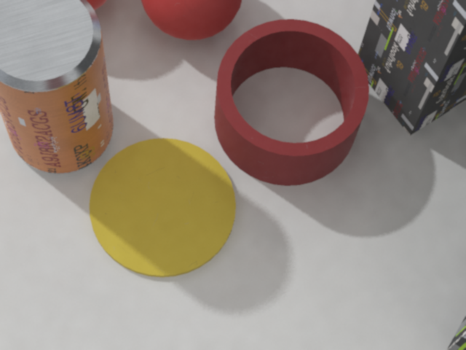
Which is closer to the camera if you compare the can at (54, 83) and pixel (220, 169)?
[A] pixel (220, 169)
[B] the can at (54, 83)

[B]

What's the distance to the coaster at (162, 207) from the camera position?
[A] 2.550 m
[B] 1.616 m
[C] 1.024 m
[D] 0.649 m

[D]

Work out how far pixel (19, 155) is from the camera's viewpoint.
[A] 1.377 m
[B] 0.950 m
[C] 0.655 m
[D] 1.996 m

[C]

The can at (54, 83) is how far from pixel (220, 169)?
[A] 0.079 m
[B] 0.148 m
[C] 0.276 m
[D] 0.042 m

[B]

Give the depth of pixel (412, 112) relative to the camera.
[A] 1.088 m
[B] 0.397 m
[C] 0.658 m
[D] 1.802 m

[C]

